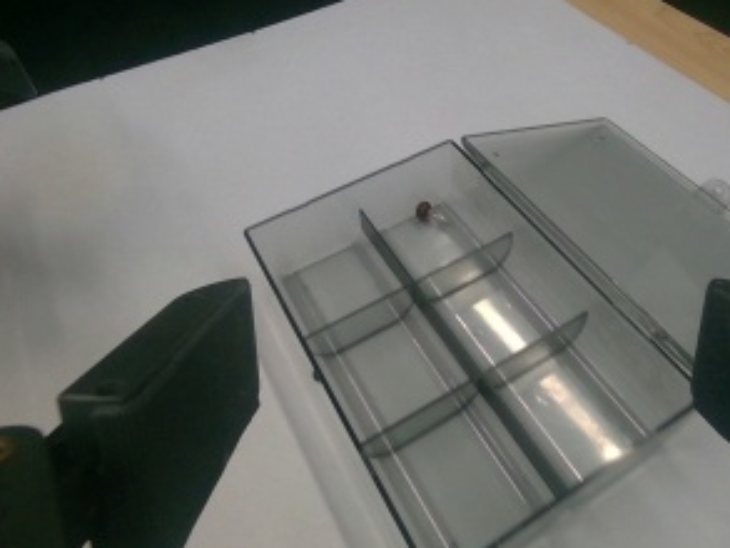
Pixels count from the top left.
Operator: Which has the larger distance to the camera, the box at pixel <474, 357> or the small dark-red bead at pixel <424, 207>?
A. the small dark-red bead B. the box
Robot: A
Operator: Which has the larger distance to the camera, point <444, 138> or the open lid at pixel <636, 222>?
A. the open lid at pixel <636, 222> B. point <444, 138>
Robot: B
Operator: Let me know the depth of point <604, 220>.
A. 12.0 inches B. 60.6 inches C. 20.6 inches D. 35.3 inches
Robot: A
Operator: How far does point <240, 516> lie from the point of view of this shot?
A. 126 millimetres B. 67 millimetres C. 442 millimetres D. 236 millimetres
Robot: D
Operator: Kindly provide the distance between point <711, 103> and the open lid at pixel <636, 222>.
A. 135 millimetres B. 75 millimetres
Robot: A
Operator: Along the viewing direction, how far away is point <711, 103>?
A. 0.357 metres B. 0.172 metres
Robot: A
